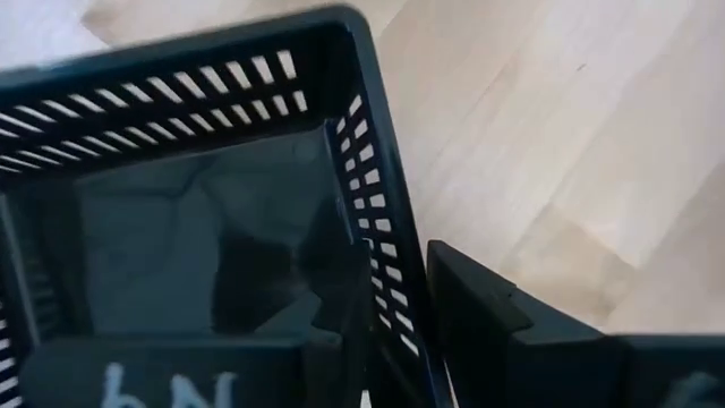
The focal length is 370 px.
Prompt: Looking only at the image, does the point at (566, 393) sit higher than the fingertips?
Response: no

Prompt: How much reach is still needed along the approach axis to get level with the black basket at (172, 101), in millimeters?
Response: 9 millimeters

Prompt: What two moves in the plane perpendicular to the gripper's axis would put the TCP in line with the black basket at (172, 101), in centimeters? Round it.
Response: 6 centimeters to the left, 5 centimeters up

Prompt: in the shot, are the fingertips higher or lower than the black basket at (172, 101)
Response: lower

